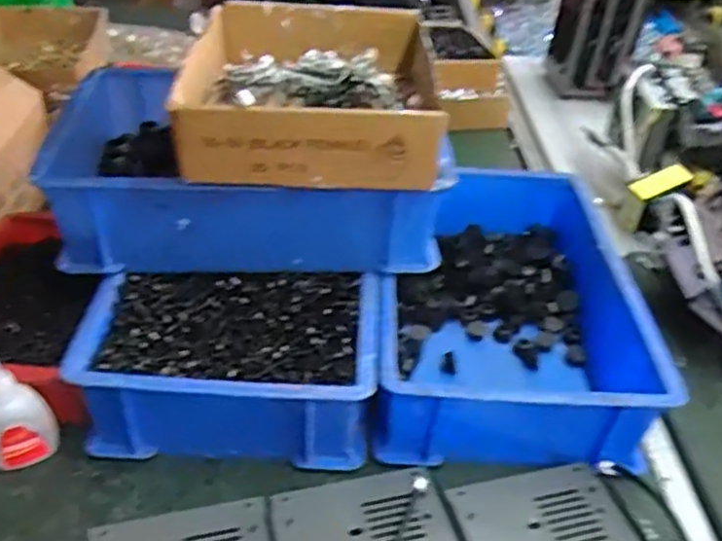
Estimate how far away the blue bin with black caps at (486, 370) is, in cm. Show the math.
Edge pixels: (378, 390), (687, 390)
Real size ≈ 26.4 cm
Size in pixels = 687 − 378 = 309 px
Focal length ≈ 680 px
Depth = focal length × real size / size in pixels = 680 × 26.4 / 309 = 58.1 cm
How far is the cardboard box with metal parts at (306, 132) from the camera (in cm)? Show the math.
Edge pixels: (166, 103), (447, 115)
Real size ≈ 21.7 cm
Size in pixels = √((447 − 166)² + (115 − 103)²) = 281 px
Depth = focal length × real size / size in pixels = 680 × 21.7 / 281 = 52.5 cm
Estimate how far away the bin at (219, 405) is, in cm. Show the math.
Edge pixels: (60, 372), (377, 372)
Real size ≈ 23.2 cm
Size in pixels = 377 − 60 = 317 px
Depth = focal length × real size / size in pixels = 680 × 23.2 / 317 = 49.8 cm
